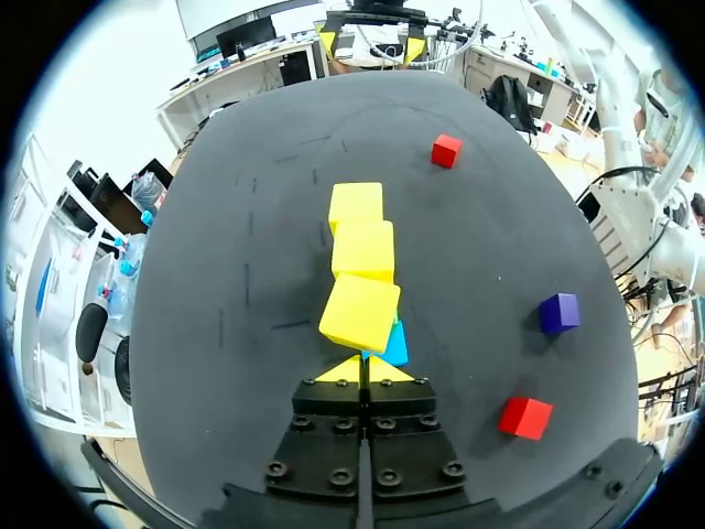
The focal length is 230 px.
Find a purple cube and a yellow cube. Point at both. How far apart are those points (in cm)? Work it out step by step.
Purple cube: at (559, 311), depth ≈ 15.0 cm
Yellow cube: at (360, 309), depth ≈ 10.2 cm
Difference across the image ≈ 17.7 cm
Depth difference = 15.0 - 10.2 = 4.8 cm
Total distance = sqrt(difference across the image^2 + depth difference^2) = sqrt(17.7^2 + 4.8^2) = 18.3 cm
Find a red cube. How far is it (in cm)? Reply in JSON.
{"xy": [446, 148], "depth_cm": 24.4}
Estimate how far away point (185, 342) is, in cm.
18.5
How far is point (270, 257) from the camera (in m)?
0.22
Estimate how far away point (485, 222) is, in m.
0.23
